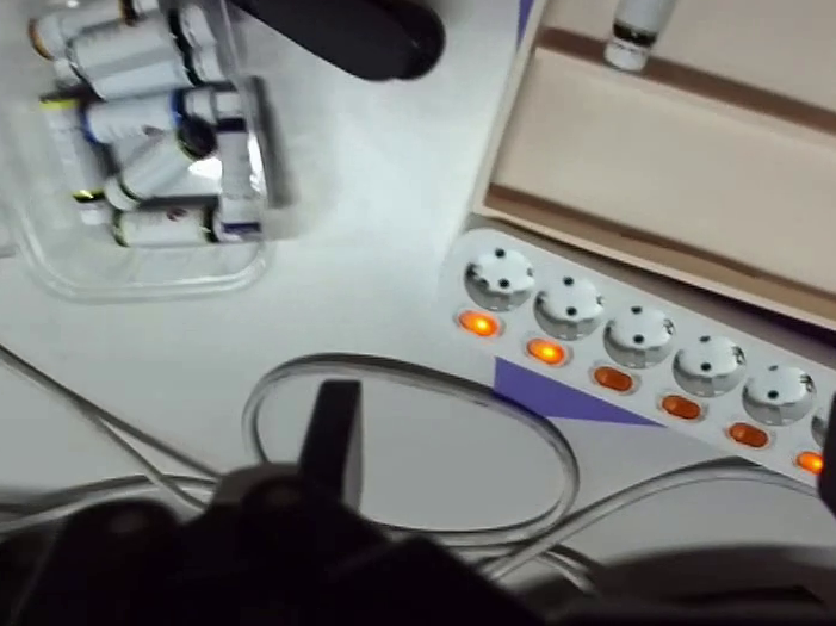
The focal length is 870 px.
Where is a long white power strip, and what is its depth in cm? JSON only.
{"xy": [635, 339], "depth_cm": 50.2}
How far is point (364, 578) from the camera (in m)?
0.091
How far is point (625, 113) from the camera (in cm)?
46.7
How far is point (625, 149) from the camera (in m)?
0.476
